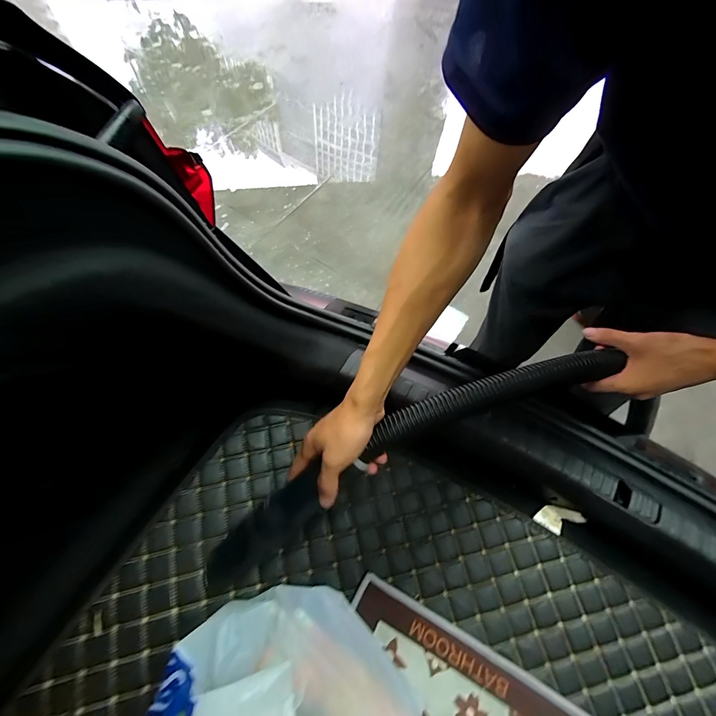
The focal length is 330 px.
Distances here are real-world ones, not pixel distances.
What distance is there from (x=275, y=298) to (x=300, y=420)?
21.7cm

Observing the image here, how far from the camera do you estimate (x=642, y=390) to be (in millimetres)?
394

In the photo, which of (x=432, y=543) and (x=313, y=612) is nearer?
(x=313, y=612)

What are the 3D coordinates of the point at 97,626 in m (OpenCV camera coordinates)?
(-0.330, 0.339, 0.420)

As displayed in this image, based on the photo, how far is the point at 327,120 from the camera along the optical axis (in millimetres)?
1161

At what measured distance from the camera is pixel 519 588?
47.1 centimetres

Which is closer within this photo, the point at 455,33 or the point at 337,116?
the point at 455,33

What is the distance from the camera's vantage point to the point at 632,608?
46.1cm

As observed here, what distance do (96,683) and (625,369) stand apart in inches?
29.26

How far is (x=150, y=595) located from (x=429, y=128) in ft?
8.34

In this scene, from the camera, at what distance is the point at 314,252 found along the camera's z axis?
147.9 centimetres

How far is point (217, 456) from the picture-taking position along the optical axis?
513 millimetres

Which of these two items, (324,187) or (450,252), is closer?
(450,252)

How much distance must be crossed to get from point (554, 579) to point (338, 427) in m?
0.41

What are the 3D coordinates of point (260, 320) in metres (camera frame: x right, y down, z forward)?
(-0.121, -0.047, 0.409)

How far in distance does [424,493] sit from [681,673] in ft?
1.28

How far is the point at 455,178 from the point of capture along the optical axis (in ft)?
0.96

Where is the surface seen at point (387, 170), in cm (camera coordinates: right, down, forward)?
(16.3, -102.4, 181.2)

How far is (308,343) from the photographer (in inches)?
18.83

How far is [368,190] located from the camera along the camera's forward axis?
1711 mm

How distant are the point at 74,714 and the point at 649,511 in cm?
74.8

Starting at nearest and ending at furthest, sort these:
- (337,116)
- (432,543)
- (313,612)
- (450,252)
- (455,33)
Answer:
(455,33) < (450,252) < (313,612) < (432,543) < (337,116)

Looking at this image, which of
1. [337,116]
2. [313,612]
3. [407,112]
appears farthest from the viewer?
[407,112]
